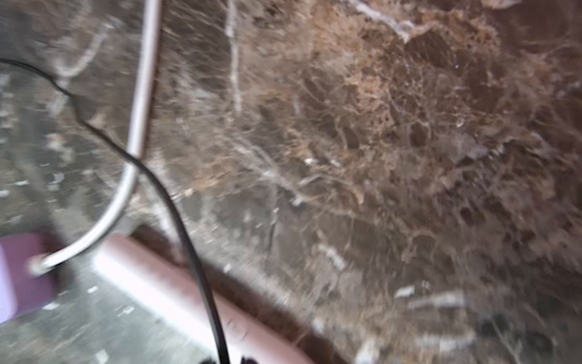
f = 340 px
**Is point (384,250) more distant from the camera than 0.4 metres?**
No.

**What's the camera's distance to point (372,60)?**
Roughly 0.18 metres.

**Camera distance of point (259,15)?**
Roughly 0.19 metres.

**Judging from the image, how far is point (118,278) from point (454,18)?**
Roughly 0.21 metres.

